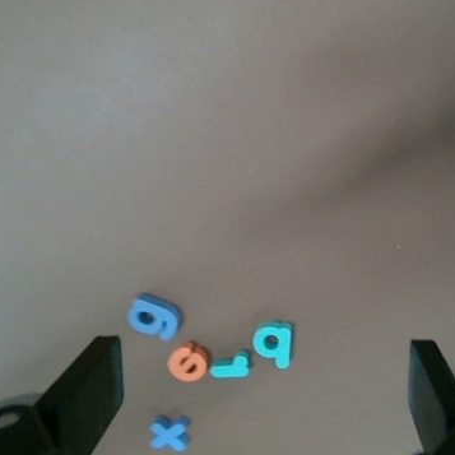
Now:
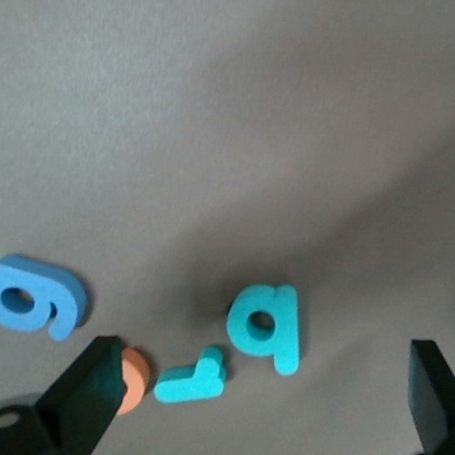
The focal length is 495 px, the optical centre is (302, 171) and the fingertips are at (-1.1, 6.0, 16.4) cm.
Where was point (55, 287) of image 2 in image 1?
[166, 312]
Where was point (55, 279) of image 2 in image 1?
[166, 308]
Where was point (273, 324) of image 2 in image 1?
[277, 342]
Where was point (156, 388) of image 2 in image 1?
[211, 368]
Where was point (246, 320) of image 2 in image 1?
[263, 339]
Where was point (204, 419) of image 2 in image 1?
[235, 388]
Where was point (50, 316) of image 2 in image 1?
[162, 327]
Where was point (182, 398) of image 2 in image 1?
[225, 375]
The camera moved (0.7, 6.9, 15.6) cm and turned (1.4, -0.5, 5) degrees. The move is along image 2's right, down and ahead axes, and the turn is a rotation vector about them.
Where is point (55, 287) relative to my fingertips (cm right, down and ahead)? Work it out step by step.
Same point in image 1: (166, 312)
Lens distortion: small
With the camera's turn undone = (166, 312) rotated by (-1.4, 0.5, -5) degrees = (183, 336)
Disparity in x = 183 - 55 = 128 px
Pixels from centre = 183 - 302 = -119 px
Depth = (focal length × move right - pixels from centre × move ahead) / disparity = (495 × 0.7 - (-119) × 15.6) / 128 = (346.5 - (-1856.4)) / 128 = 2202.9 / 128 = 17.2 cm
Right of the camera = (x - centre x) × depth / focal length = (55 - 302) × 17.2 / 495 = -8.6 cm
Down from the camera = (y - centre y) × depth / focal length = (287 - 171) × 17.2 / 495 = 4.0 cm
Offset = (right, down, depth) - fingertips = (-8.6, 4.0, 17.2) - (-1.1, 6.0, 16.4) = (-7.5, -2.0, 0.8) cm
If I closed now, would that point be between the fingertips? no
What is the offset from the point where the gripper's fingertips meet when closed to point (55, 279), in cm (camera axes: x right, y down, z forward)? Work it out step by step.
Same point in image 1: (166, 308)
Lens distortion: small
With the camera's turn undone = (166, 308) rotated by (-1.4, 0.5, -5) degrees = (183, 332)
Disparity in x = 183 - 55 = 128 px
Pixels from centre = 183 - 302 = -119 px
Depth = (focal length × move right - pixels from centre × move ahead) / disparity = (495 × 0.7 - (-119) × 15.6) / 128 = (346.5 - (-1856.4)) / 128 = 2202.9 / 128 = 17.2 cm
Right of the camera = (x - centre x) × depth / focal length = (55 - 302) × 17.2 / 495 = -8.6 cm
Down from the camera = (y - centre y) × depth / focal length = (279 - 171) × 17.2 / 495 = 3.8 cm
Offset = (right, down, depth) - fingertips = (-8.6, 3.8, 17.2) - (-1.1, 6.0, 16.4) = (-7.5, -2.2, 0.8) cm
If I closed now, would that point be between the fingertips? no
